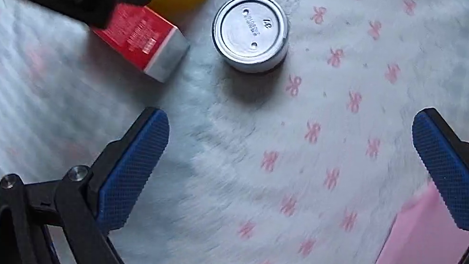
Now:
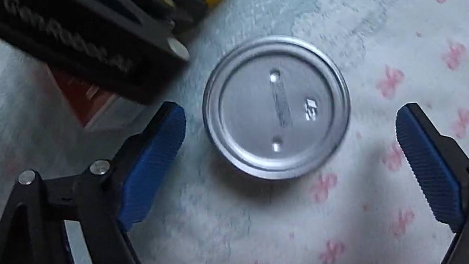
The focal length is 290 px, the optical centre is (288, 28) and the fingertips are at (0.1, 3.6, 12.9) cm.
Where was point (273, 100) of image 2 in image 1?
[247, 24]
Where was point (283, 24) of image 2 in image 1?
out of view
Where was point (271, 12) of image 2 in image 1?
out of view
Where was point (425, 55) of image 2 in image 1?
out of view
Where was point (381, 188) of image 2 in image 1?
[332, 80]
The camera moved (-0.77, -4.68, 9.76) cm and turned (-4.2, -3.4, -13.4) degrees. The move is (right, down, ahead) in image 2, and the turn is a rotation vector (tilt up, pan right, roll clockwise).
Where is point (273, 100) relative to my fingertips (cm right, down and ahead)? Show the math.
Match in image 1: (247, 24)
Lens distortion: small
Without the rotation = (247, 24) rotated by (4.2, 3.4, 13.4) degrees = (269, -4)
Disparity in y = -4 - 100 = -104 px
Pixels from centre = -4 - 28 = -32 px
Depth = (focal length * move down - pixels from centre * move ahead) / disparity = (290 * (-4.68) - (-32) * 9.76) / (-104) = (-1357.2 - (-312.32)) / (-104) = -1044.88 / (-104) = 10.0 cm
Right of the camera = (x - centre x) * depth / focal length = (273 - 288) * 10.0 / 290 = -0.5 cm
Down from the camera = (y - centre y) * depth / focal length = (100 - 28) * 10.0 / 290 = 2.5 cm
Offset = (right, down, depth) - fingertips = (-0.5, 2.5, 10.0) - (0.1, 3.6, 12.9) = (-0.6, -1.1, -2.9) cm
Would closing now pinch that exact spot? maybe
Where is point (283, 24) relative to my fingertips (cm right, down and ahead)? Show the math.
Match in image 1: out of view, so can't triangulate
Estimated depth ~ 14.1 cm
Right of the camera = (x - centre x) * depth / focal length = (283 - 288) * 14.1 / 290 = -0.2 cm
Down from the camera = (y - centre y) * depth / focal length = (24 - 28) * 14.1 / 290 = -0.2 cm
Offset = (right, down, depth) - fingertips = (-0.2, -0.2, 14.1) - (0.1, 3.6, 12.9) = (-0.3, -3.8, 1.2) cm
Would closing now pinch that exact spot? no
